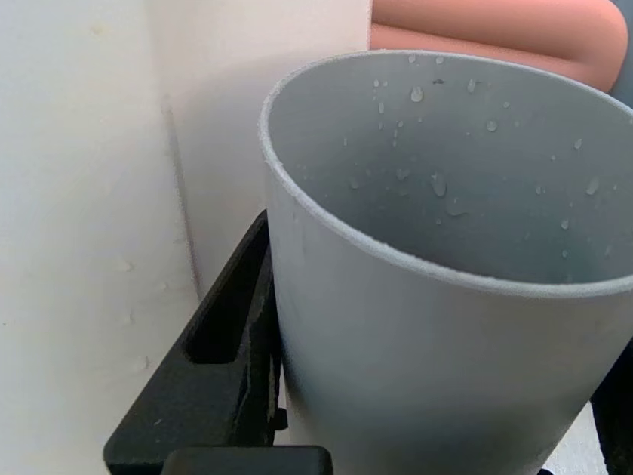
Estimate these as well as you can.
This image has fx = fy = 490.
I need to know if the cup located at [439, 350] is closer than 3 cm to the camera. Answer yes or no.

no

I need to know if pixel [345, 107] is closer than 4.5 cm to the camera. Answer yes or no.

no

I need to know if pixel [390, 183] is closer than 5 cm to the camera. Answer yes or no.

no

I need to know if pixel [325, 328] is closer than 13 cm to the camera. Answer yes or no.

yes

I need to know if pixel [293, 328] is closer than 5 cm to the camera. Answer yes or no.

no

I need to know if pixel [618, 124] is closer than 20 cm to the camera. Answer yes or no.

yes

